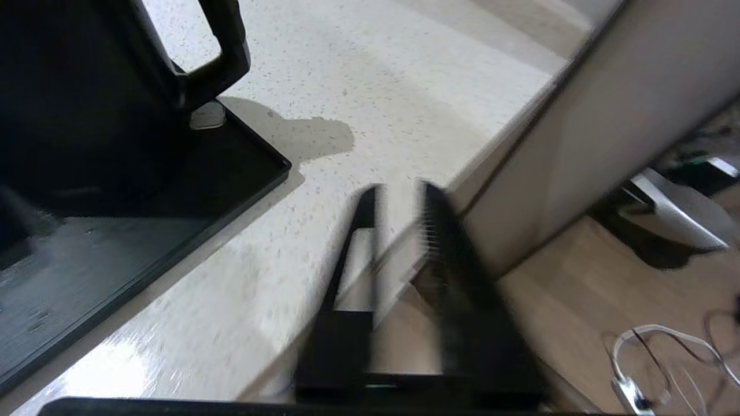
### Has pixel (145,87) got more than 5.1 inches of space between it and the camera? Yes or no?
Yes

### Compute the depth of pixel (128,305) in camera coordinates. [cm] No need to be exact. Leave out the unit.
24

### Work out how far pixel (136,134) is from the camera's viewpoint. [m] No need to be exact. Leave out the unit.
0.25

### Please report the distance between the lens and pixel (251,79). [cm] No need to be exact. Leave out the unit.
37

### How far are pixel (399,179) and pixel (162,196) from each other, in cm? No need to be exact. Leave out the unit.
19

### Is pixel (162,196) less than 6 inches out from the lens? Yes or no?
No

